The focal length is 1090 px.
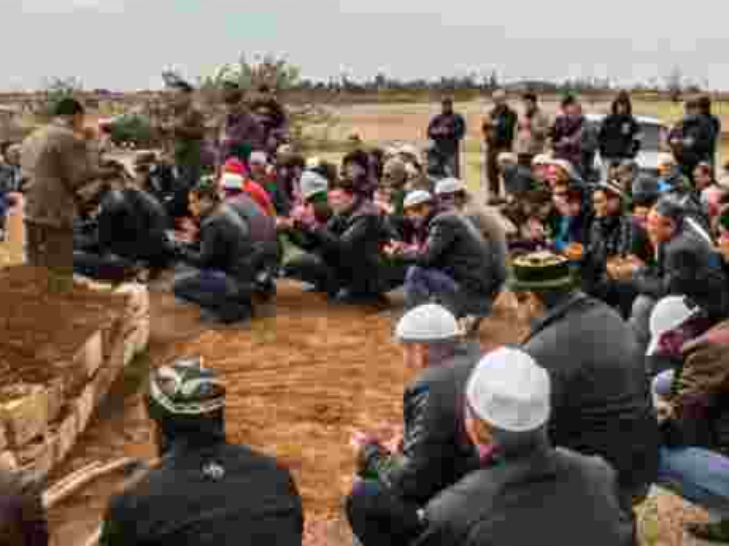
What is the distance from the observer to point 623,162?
13.4m

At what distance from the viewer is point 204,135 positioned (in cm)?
1610

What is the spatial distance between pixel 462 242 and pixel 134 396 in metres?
2.86

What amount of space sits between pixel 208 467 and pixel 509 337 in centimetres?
635

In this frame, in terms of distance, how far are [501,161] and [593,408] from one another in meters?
10.4

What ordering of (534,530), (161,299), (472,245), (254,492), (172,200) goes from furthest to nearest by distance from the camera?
(172,200), (161,299), (472,245), (254,492), (534,530)

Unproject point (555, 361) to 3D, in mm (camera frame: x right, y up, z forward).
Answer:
(789, -365, 4520)

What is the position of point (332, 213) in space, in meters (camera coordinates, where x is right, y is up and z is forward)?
(-0.32, 0.60, 10.90)

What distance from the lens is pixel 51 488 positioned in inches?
221

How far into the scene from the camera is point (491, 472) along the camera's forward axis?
283 cm

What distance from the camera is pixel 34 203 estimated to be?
29.4 feet

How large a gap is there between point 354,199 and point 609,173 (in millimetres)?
3879

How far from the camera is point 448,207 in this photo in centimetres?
950

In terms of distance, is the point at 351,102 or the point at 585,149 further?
the point at 351,102

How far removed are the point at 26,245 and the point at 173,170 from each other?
5117mm

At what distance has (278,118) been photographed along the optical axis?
15.9m

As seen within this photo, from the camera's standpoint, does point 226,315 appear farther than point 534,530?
Yes

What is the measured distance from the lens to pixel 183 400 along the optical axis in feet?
10.5

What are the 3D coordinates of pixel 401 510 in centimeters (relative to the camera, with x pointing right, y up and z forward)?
(12, -76, 347)

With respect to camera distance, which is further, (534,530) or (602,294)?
(602,294)

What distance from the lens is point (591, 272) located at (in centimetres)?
939

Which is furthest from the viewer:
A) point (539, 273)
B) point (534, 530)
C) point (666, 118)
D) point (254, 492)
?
point (666, 118)

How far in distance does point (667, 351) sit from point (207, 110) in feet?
44.9
